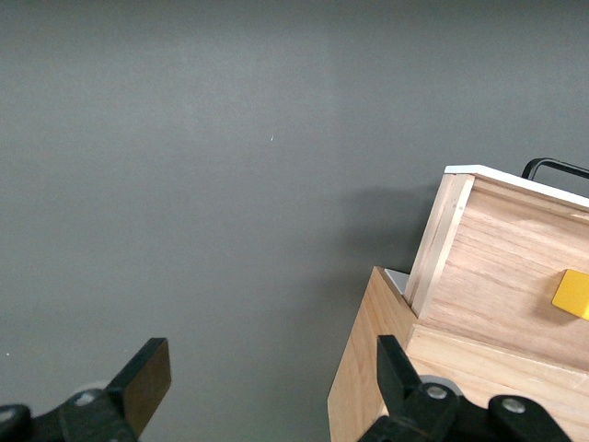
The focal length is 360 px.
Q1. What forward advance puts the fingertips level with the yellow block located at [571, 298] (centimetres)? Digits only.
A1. 25.2

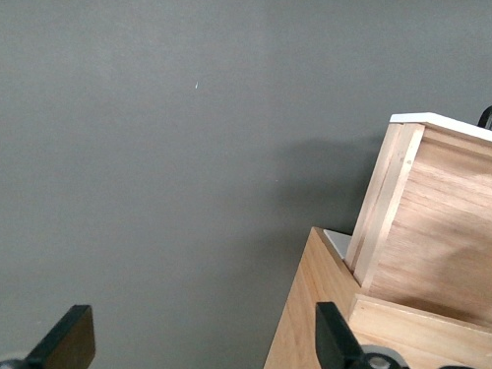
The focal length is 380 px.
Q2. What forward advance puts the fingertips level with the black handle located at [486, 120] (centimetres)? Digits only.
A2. 21.6

